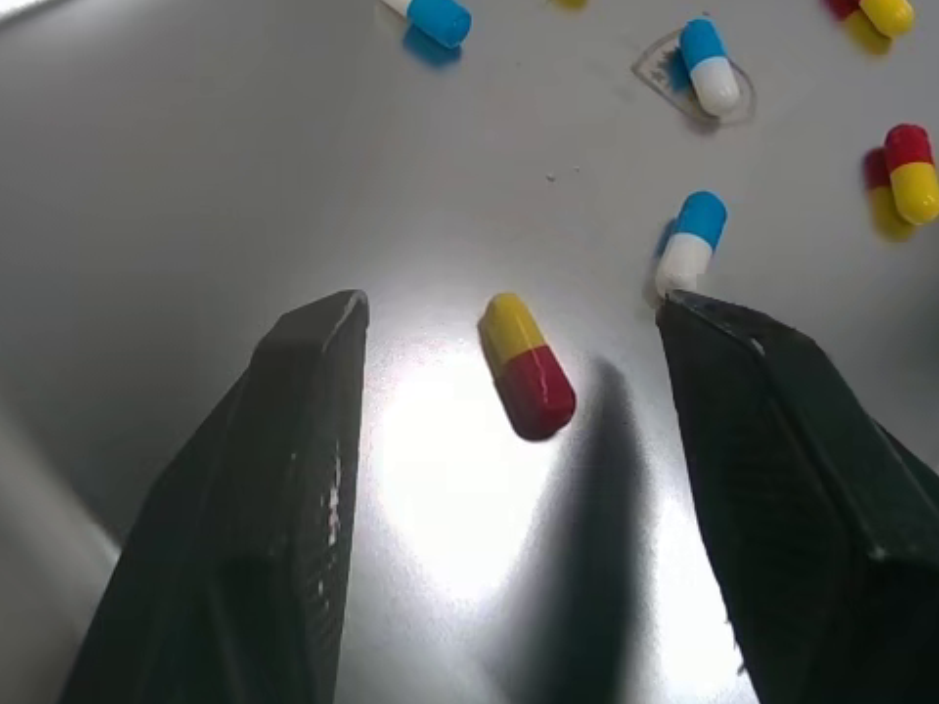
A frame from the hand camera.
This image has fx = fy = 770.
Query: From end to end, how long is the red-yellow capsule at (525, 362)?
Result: 21 mm
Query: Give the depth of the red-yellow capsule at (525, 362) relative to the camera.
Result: 110 mm
